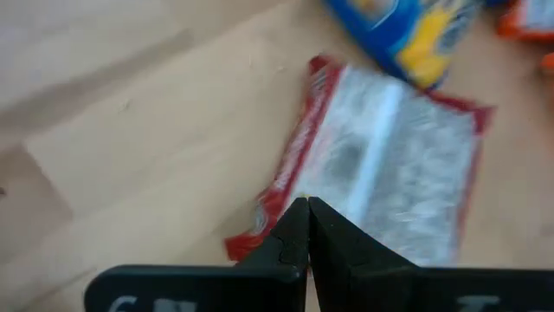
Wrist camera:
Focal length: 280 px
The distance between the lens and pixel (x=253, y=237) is 151 mm.
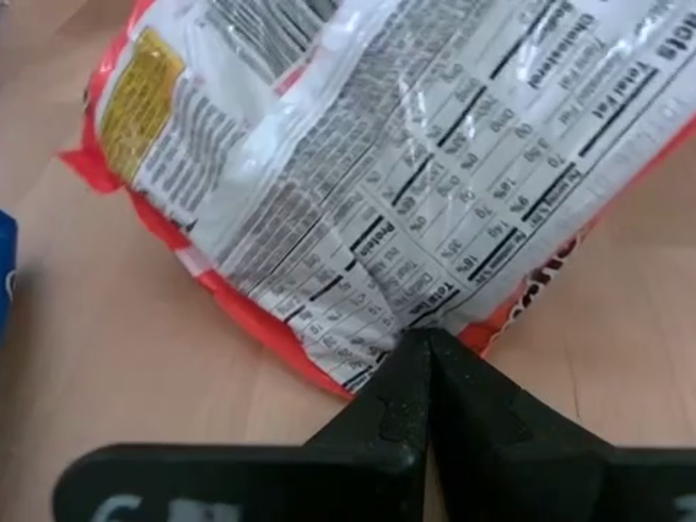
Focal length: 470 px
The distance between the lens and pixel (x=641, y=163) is 75 mm.
